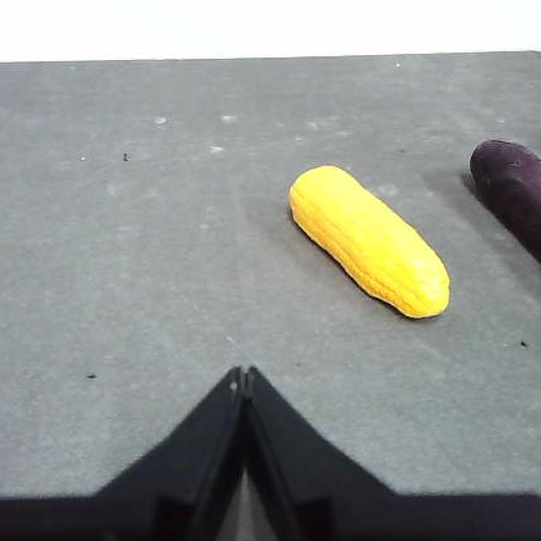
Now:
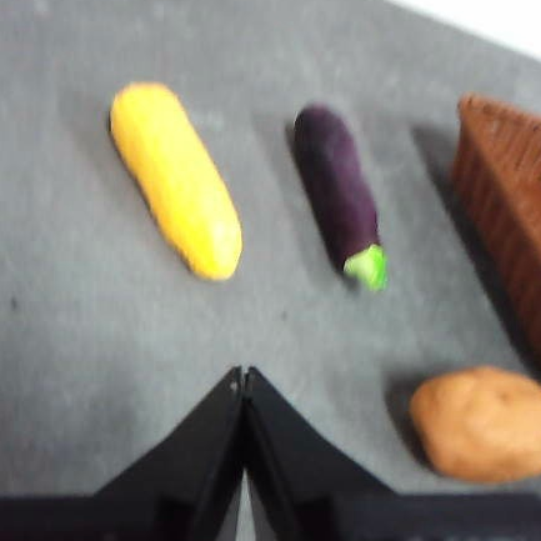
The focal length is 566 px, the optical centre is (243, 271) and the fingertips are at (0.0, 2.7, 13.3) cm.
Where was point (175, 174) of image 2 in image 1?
[360, 227]
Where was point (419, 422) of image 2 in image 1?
out of view
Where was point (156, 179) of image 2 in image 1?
[343, 238]
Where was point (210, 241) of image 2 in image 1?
[412, 275]
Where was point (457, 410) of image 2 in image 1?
out of view
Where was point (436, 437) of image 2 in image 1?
out of view
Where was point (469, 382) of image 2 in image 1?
out of view
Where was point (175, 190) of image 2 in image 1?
[364, 240]
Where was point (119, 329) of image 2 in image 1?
[345, 381]
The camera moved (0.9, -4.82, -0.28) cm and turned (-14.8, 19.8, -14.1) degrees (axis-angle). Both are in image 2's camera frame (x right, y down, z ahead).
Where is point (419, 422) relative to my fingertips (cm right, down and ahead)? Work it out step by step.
In image 1: out of view, so can't triangulate
Estimated depth ≈ 29.6 cm
Right of the camera = (x - centre x) × depth / focal length = (419 - 243) × 29.6 / 566 = 9.2 cm
Down from the camera = (y - centre y) × depth / focal length = (422 - 271) × 29.6 / 566 = 7.9 cm
Offset = (right, down, depth) - fingertips = (9.2, 7.9, 29.6) - (0.0, 2.7, 13.3) = (9.2, 5.2, 16.3) cm
Between the fingers? no
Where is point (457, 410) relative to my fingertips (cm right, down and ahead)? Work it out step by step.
In image 1: out of view, so can't triangulate
Estimated depth ≈ 27.9 cm
Right of the camera = (x - centre x) × depth / focal length = (457 - 243) × 27.9 / 566 = 10.5 cm
Down from the camera = (y - centre y) × depth / focal length = (410 - 271) × 27.9 / 566 = 6.9 cm
Offset = (right, down, depth) - fingertips = (10.5, 6.9, 27.9) - (0.0, 2.7, 13.3) = (10.5, 4.2, 14.6) cm
Between the fingers? no
